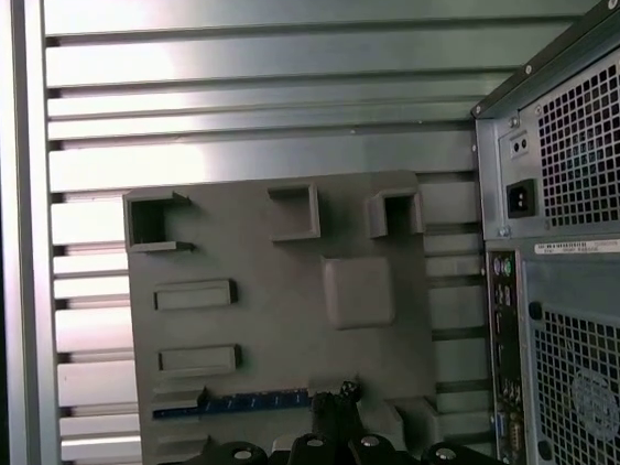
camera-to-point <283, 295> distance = 32 centimetres
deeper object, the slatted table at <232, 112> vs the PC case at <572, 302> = the slatted table
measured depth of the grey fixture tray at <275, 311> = 32 centimetres
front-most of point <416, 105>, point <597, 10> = point <597, 10>
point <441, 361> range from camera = 33 centimetres
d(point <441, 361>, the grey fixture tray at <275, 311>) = 13 centimetres
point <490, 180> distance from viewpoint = 32 centimetres
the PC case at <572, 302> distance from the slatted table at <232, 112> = 25 centimetres
